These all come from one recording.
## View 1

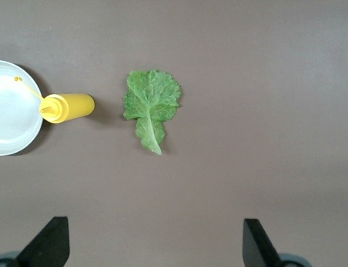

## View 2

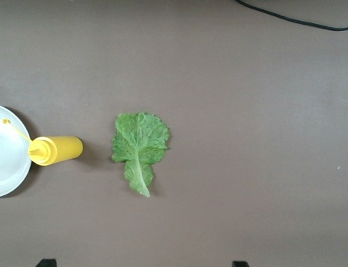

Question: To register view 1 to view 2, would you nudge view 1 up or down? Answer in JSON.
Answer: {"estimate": "down"}

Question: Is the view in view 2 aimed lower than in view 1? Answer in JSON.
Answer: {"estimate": "no"}

